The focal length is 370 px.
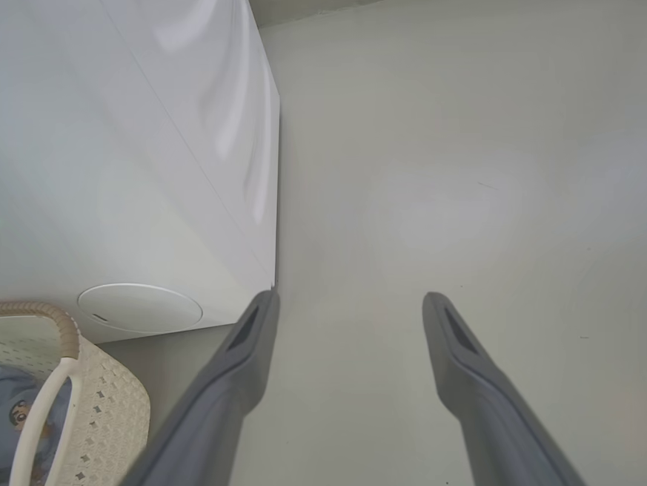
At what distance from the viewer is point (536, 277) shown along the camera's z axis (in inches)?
14.49

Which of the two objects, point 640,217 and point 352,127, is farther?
point 352,127

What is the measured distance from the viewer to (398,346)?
1.216 ft

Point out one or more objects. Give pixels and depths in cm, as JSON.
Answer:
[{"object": "washing machine", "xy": [52, 162], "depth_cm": 19.9}]

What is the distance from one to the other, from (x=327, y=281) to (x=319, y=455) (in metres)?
0.180

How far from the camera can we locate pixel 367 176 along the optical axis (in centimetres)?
49.1

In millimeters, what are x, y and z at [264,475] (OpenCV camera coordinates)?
(-55, 217, 337)

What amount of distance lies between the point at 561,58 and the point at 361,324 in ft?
1.590

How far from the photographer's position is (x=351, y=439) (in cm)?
33.4

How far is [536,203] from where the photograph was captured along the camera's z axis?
404mm

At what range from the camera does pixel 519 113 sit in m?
0.474

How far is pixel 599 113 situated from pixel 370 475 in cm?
50.3

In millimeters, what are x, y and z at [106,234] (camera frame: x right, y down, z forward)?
(-155, -6, 264)

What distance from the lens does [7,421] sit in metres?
0.354

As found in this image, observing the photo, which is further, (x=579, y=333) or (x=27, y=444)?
(x=579, y=333)

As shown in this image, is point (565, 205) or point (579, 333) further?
point (565, 205)

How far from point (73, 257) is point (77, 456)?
150 millimetres

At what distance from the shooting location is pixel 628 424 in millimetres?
281
